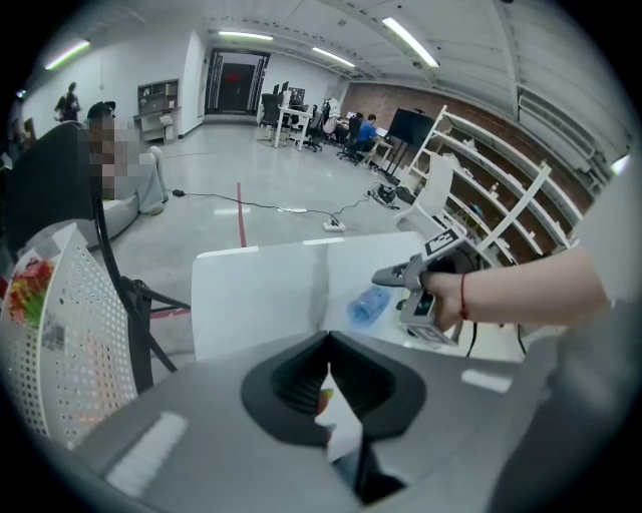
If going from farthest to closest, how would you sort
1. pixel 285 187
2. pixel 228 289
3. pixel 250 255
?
pixel 285 187
pixel 250 255
pixel 228 289

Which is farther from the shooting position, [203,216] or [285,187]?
[285,187]

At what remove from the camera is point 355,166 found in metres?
3.02

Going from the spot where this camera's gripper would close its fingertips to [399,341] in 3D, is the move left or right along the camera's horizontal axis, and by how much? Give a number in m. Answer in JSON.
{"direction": "right", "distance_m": 0.179}

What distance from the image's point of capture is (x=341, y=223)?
1.30 m

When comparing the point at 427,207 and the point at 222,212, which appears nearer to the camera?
the point at 427,207

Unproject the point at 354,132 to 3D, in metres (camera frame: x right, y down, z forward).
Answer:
(0.611, -2.635, 2.675)

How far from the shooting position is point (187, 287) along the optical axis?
1.987ft

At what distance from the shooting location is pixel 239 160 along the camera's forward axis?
1.66 meters

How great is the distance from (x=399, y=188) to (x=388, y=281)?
2986 mm

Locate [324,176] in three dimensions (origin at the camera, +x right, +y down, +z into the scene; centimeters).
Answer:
(-2.1, -113.6, 202.4)

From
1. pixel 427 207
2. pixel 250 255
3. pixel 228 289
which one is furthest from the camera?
pixel 427 207

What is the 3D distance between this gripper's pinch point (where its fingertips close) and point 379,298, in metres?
0.24

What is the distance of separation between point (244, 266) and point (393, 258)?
1.635 ft

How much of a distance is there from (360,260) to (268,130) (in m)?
3.95

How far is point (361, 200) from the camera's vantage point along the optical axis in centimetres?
186.0

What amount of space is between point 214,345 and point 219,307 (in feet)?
0.25

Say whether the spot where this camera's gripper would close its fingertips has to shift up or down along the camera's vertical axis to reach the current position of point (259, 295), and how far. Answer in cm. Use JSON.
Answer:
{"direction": "down", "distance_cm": 3.2}

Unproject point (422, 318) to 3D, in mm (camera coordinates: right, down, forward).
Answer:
(109, 70, 146)

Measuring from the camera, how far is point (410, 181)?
106.26 inches

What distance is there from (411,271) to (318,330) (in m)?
0.22

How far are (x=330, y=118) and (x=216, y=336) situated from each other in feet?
11.96

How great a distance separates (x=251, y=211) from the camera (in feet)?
3.62

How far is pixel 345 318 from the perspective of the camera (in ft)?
1.10

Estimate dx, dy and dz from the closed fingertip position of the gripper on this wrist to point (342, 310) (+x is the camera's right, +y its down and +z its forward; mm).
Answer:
(32, 77, 238)

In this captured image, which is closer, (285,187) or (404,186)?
(285,187)

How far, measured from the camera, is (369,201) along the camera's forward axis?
1.93m
